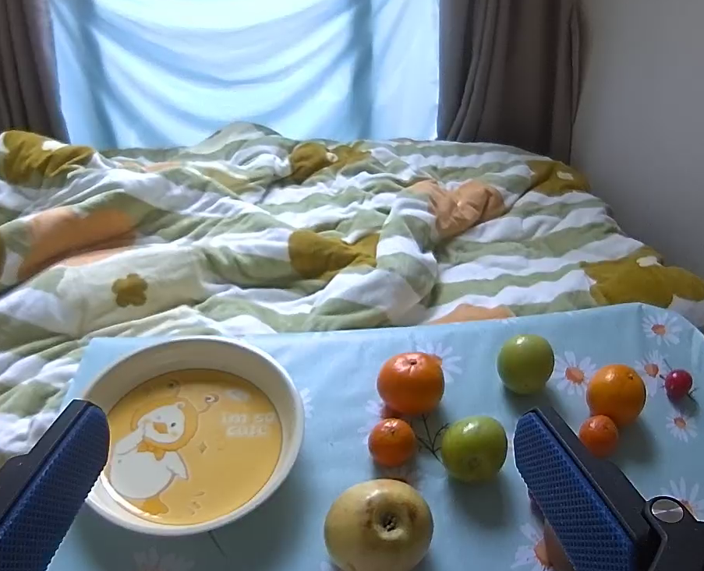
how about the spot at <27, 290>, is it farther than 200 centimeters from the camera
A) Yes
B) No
B)
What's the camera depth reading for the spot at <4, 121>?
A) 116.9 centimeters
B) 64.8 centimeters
A)
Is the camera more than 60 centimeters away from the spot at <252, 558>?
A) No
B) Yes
A)
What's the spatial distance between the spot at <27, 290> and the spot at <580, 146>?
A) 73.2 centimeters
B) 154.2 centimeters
B)
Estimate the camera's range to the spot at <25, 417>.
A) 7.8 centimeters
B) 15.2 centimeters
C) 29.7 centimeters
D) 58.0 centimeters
D)
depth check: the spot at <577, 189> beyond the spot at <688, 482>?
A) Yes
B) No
A)
